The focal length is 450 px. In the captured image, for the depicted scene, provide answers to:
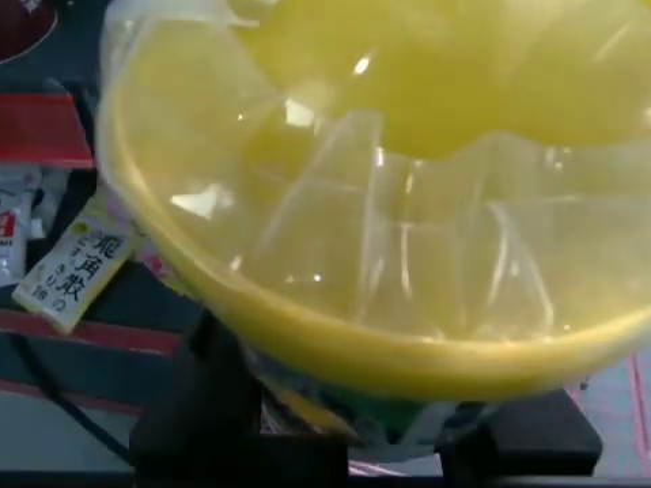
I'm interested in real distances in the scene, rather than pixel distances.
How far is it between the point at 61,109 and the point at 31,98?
1.7 centimetres

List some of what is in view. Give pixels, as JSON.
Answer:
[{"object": "yellow lid", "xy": [413, 176]}]

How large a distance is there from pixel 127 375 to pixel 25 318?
0.395m

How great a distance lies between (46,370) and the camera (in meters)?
0.989

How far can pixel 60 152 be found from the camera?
23.7cm

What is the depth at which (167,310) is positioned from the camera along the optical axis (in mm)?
611

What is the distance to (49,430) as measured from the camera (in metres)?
0.988

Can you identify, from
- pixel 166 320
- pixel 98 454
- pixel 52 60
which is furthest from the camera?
pixel 98 454

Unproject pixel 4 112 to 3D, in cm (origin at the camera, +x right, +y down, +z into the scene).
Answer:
(-17.1, -7.0, 22.9)

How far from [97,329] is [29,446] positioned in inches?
24.00

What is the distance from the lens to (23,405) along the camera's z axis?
1.018 m

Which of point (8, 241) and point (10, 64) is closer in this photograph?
point (10, 64)

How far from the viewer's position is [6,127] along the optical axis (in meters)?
0.235

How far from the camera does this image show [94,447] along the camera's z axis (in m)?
0.962

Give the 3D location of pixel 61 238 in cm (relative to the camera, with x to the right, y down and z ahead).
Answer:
(-40.0, -0.8, 65.5)

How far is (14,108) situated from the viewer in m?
0.226

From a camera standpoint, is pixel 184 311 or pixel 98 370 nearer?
pixel 184 311
